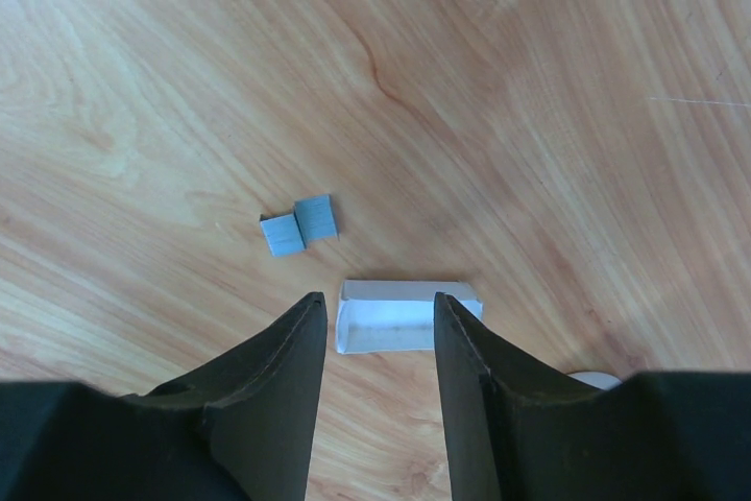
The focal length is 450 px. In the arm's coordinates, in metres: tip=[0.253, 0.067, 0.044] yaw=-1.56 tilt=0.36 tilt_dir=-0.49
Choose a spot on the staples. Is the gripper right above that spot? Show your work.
Staples: pixel (300, 223)
Where the gripper would land: (351, 250)
Error right in the picture ≈ -0.018 m
Error up in the picture ≈ 0.016 m
Picture right, in the arm's axes = (cos(yaw), sin(yaw)) = (cos(-1.56), sin(-1.56)) = (0.011, -1.000)
Picture up, in the arm's axes = (-sin(yaw), cos(yaw)) = (1.000, 0.011)
Move = error right × picture right + error up × picture up = -0.018 × (0.011, -1.000) + 0.016 × (1.000, 0.011) = (0.016, 0.018) m
New position = tip + move = (0.253, 0.067) + (0.016, 0.018) = (0.269, 0.085) m
Length of the move = √(0.016² + 0.018²) = 0.024 m
Lined up (within 0.02 m)? 0.024 ≥ 0.02, so no
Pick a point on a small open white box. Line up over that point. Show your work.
Small open white box: pixel (407, 316)
Where the gripper would land: (351, 250)
Error right in the picture ≈ 0.021 m
Error up in the picture ≈ -0.027 m
Picture right, in the arm's axes = (cos(yaw), sin(yaw)) = (cos(-1.56), sin(-1.56)) = (0.011, -1.000)
Picture up, in the arm's axes = (-sin(yaw), cos(yaw)) = (1.000, 0.011)
Move = error right × picture right + error up × picture up = 0.021 × (0.011, -1.000) + (-0.027) × (1.000, 0.011) = (-0.027, -0.021) m
New position = tip + move = (0.253, 0.067) + (-0.027, -0.021) = (0.226, 0.046) m
Length of the move = √((-0.027)² + (-0.021)²) = 0.034 m
Lined up already (within 0.02 m)? 0.034 ≥ 0.02, so no
